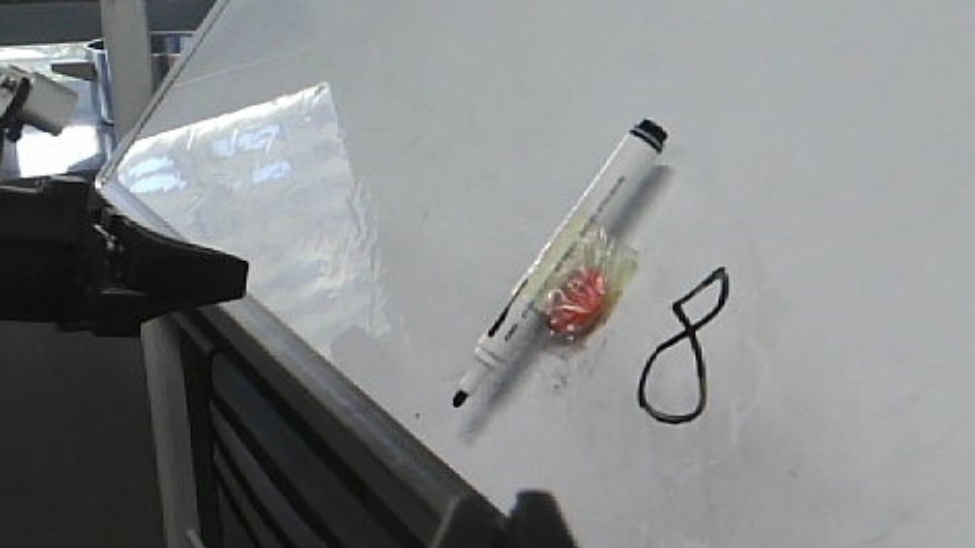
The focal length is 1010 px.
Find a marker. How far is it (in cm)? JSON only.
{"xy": [626, 170], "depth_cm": 43.0}
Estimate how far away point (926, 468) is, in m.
0.286
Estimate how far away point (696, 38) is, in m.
0.440
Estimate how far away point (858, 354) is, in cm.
31.7
